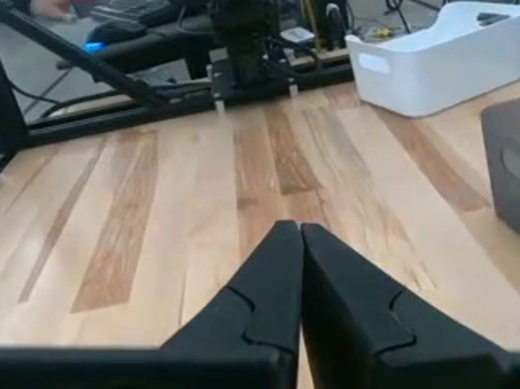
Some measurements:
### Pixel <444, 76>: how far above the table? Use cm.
3.8 centimeters

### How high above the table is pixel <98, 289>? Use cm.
0.0 centimeters

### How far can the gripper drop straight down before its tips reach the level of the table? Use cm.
18.8 centimeters

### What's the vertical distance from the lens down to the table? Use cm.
25.3 centimeters

